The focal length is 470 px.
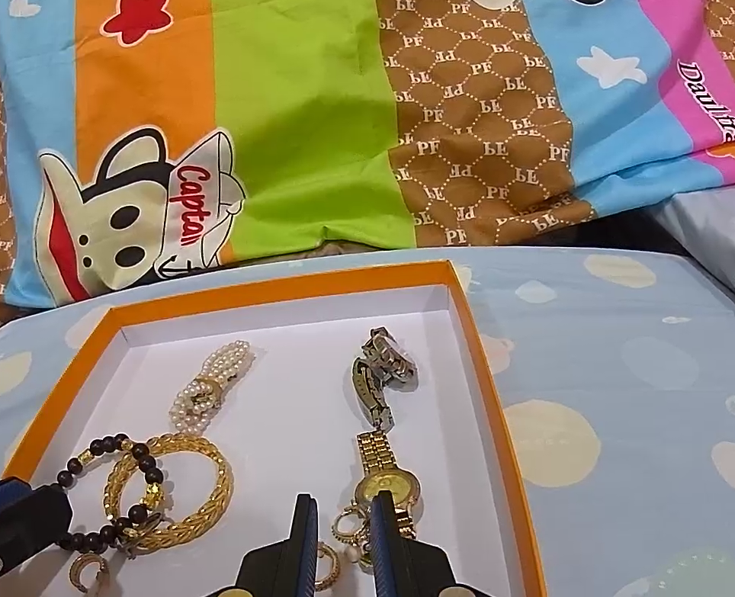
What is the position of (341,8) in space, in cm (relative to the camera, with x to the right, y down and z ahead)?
(-1.9, -25.9, 35.9)

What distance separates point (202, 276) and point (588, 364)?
282 millimetres

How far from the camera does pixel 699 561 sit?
0.115 m

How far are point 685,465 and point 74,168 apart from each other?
0.472m

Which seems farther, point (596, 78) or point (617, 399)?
point (596, 78)

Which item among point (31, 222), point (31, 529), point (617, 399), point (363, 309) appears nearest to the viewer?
point (31, 529)

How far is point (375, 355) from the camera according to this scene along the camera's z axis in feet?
0.708

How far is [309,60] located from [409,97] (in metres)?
0.088

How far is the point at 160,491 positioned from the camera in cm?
16.5

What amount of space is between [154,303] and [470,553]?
224 millimetres

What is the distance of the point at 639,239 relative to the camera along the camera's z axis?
338 mm

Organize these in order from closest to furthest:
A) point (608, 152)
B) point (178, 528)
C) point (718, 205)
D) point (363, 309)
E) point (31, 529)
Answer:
point (31, 529)
point (178, 528)
point (363, 309)
point (718, 205)
point (608, 152)

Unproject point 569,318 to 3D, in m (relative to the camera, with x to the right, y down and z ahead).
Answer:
(0.112, 0.007, 0.246)

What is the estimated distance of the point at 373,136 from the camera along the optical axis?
1.224ft

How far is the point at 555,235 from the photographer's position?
0.348 m

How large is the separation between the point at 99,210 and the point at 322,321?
9.67 inches

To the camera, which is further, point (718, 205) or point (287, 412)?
point (718, 205)

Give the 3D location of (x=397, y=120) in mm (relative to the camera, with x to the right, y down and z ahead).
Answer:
(26, -149, 371)

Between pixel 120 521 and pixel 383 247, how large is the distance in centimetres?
26.4

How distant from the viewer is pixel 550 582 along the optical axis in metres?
0.123

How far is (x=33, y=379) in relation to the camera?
0.263m

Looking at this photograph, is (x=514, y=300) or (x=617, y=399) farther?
(x=514, y=300)

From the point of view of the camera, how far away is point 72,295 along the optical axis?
15.20 inches
